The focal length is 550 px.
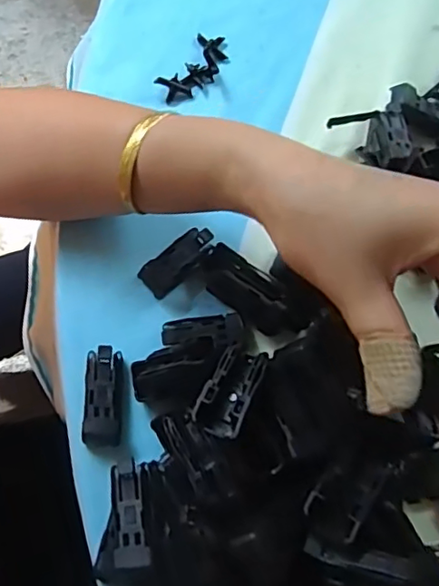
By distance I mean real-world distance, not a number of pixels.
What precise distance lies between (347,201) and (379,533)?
140 millimetres

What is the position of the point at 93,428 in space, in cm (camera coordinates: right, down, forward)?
(-6.6, 6.6, 29.2)

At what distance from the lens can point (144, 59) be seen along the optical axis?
1.182 ft

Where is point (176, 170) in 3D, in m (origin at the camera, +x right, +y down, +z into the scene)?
(-0.021, -0.059, 0.256)

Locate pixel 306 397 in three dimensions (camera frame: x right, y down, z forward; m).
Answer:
(0.037, 0.046, 0.290)

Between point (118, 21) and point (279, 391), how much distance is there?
275 millimetres

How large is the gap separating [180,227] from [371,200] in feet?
0.45

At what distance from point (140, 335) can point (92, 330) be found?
0.03m

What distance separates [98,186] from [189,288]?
8.6 cm

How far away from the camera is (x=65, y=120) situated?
0.911 feet

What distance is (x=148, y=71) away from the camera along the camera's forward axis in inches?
14.05

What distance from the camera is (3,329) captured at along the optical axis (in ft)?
2.01

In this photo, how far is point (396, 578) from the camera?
0.25m

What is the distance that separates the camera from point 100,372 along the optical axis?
0.30 m

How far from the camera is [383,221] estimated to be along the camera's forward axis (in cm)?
22.0

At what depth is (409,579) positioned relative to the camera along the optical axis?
253 millimetres

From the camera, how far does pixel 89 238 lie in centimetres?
32.5
